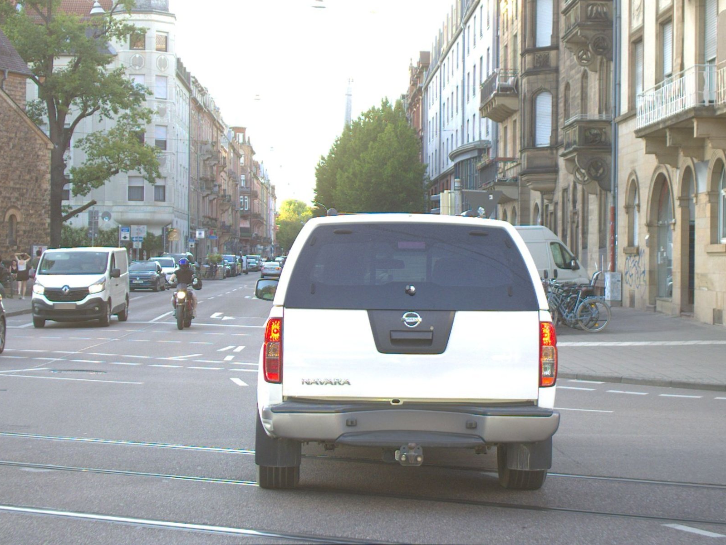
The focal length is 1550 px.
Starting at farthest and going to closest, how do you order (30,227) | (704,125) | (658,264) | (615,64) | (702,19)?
(30,227) > (615,64) > (658,264) > (702,19) > (704,125)

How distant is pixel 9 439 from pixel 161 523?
14.6 feet

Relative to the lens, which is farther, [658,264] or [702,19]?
[658,264]

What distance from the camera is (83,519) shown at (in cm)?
914

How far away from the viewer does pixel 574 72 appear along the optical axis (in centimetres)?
5554

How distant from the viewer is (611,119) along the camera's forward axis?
150 feet

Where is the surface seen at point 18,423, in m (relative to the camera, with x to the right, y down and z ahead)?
(-3.19, 1.40, 14.38)

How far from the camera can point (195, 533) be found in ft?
28.8

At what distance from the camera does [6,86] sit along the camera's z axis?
7138 cm

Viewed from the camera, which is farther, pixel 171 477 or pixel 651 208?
pixel 651 208

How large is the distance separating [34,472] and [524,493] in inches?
144

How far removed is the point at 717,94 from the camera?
3180 cm

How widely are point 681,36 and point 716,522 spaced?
3187cm

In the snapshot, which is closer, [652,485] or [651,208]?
[652,485]

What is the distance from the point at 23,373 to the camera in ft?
70.0

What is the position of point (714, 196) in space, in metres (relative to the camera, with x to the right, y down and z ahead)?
(7.92, -1.69, 35.10)

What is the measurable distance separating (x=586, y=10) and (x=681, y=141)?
35.7 ft

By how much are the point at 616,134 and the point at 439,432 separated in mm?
38181

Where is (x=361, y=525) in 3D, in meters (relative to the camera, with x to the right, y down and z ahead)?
(-0.01, 1.45, 8.99)

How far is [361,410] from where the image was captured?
877cm

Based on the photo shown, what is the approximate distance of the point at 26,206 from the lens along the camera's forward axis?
239 ft

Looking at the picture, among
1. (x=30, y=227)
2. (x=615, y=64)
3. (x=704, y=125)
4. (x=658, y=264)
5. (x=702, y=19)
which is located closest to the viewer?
(x=704, y=125)

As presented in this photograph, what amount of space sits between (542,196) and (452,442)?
55526 millimetres
